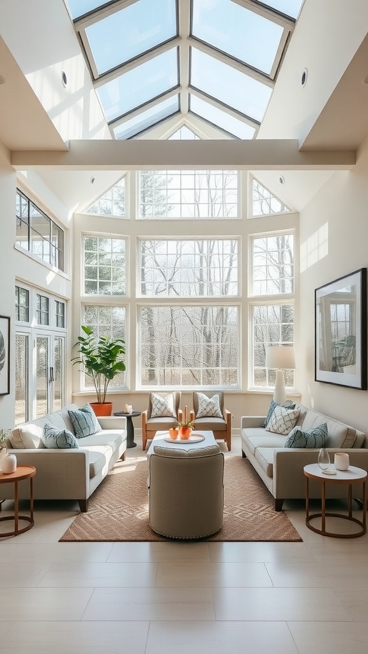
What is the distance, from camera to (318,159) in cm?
525

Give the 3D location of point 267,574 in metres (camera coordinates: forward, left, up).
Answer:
(3.20, -0.57, -1.70)

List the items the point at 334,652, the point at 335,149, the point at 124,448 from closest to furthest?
the point at 334,652, the point at 335,149, the point at 124,448

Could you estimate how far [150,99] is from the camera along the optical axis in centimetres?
693

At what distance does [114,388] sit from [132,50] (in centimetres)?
521

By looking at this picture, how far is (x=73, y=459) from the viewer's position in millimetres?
4398

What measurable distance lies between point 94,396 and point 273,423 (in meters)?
3.33

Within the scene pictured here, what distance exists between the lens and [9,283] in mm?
5133

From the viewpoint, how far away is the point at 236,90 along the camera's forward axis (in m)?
6.38

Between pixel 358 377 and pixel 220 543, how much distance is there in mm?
2215

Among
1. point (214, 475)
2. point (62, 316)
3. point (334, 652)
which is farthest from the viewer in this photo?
point (62, 316)

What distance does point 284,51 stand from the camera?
5191 mm

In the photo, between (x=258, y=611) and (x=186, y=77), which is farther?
(x=186, y=77)

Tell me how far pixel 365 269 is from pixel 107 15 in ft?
12.3

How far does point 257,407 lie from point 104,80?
552 centimetres

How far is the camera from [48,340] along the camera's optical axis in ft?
22.5

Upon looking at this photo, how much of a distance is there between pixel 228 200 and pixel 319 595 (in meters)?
6.92

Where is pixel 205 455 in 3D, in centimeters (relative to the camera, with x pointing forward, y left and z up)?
(371, -17, -102)

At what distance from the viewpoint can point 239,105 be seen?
22.0 ft

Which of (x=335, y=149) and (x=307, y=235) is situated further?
(x=307, y=235)

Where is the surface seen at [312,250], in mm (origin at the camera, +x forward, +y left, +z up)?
(7004, -1928, 1143)

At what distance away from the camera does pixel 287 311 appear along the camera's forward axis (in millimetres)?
8062

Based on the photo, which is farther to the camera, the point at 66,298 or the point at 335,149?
the point at 66,298
